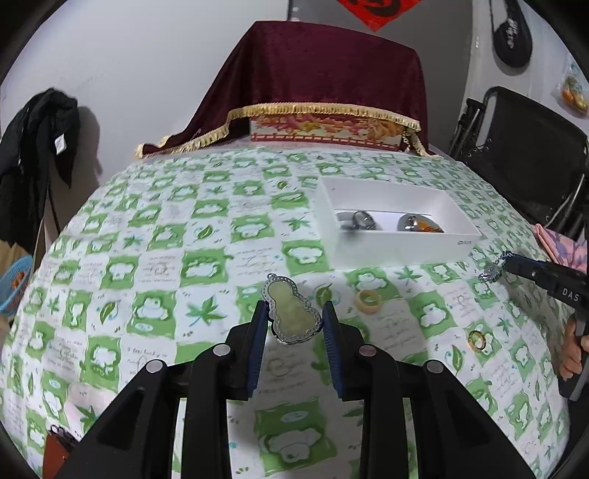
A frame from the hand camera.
- Determine whether the spot at pixel (469, 129) or the spot at pixel (200, 170) is closer to the camera.
- The spot at pixel (200, 170).
- What's the camera depth reading for the spot at pixel (166, 98) (millimetres)?
- 539 mm.
- Which is further off, the spot at pixel (405, 180) or the spot at pixel (256, 178)?
- The spot at pixel (405, 180).
- Can you tell me whether the spot at pixel (428, 87) or the spot at pixel (168, 301) is closer to the camera?
- The spot at pixel (168, 301).
- Length of the straight line joining the spot at pixel (166, 98) and the spot at pixel (469, 129) (millimetres)?
- 1114 mm.
- What is the Euclidean distance between the spot at pixel (200, 170) and the spot at pixel (428, 87) (millimetres)?
- 894 mm.
- Could you tell me how far apart the spot at pixel (168, 301) and the spot at pixel (256, 178) really are (millimetres)?
- 223 mm.
